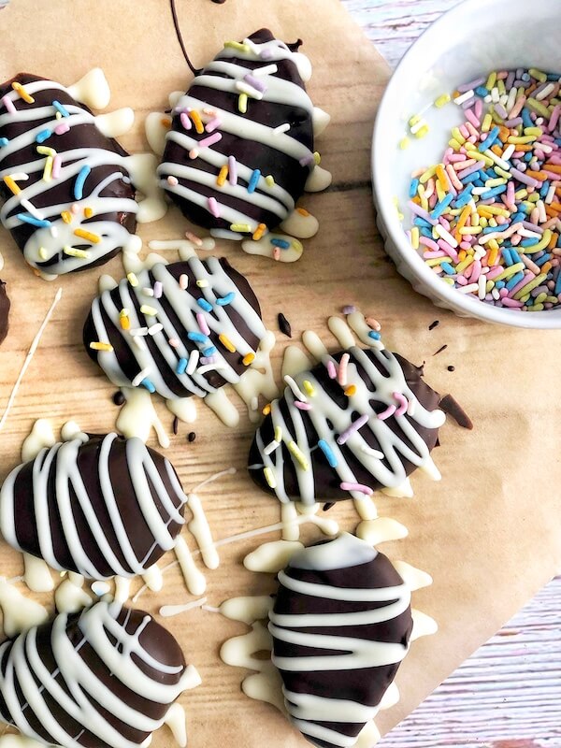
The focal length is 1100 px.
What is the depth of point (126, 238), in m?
0.34
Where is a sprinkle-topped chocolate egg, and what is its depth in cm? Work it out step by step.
Location: (244, 139)
Opposite edges: (218, 235), (272, 35)
Apparent size = sqrt((272 - 218)^2 + (235 - 35)^2) = 207 px
Physical size: about 6.3 cm
Distance = focal length * physical size / apparent size = 1100 * 6.3 / 207 = 33.5 cm
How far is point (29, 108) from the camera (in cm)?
33.3
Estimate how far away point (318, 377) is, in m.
0.34
